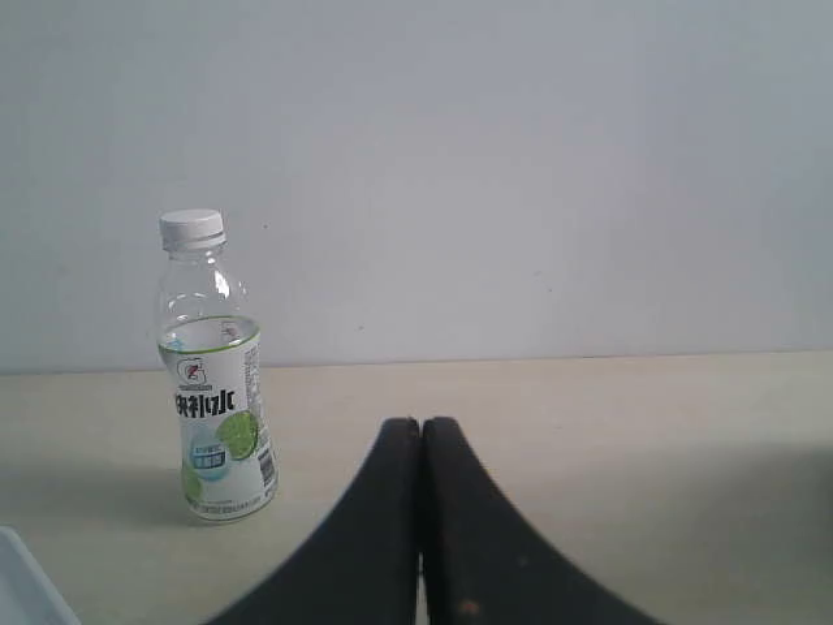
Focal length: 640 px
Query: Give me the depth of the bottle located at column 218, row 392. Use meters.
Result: I'd estimate 0.429 meters.
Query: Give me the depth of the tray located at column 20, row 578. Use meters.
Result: I'd estimate 0.438 meters.
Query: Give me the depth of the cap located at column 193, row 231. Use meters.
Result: I'd estimate 0.409 meters.
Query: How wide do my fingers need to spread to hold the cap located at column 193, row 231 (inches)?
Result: roughly 1.5 inches
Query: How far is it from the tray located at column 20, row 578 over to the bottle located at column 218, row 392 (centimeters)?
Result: Somewhere around 18.7 centimeters.
